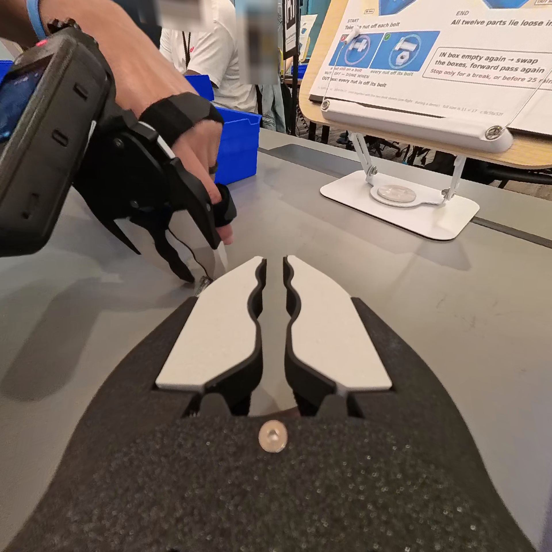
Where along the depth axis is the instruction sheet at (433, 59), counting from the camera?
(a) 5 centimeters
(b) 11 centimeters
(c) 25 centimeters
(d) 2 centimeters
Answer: c
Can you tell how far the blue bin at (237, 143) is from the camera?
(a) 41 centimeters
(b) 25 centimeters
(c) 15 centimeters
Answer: a
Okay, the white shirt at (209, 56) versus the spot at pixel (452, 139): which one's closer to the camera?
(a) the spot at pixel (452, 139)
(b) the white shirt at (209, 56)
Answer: a
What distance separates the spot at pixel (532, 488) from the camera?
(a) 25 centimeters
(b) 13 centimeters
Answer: b
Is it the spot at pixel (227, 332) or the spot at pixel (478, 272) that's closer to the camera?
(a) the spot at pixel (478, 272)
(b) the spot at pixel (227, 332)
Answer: b
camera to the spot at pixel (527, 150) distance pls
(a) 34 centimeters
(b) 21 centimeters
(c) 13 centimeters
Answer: b
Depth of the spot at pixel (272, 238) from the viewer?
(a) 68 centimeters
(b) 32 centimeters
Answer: b
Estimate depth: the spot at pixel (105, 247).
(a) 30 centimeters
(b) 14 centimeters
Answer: a
